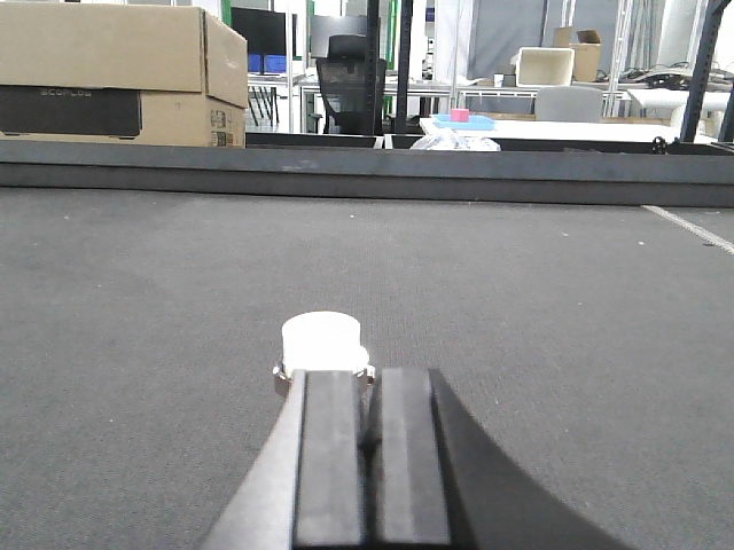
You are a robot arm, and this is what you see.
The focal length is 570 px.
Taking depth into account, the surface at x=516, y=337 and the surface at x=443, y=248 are 25 cm apart.
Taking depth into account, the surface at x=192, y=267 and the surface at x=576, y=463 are 46 cm apart.
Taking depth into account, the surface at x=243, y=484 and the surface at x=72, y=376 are 40 cm apart.
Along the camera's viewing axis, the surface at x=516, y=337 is 51 cm out.
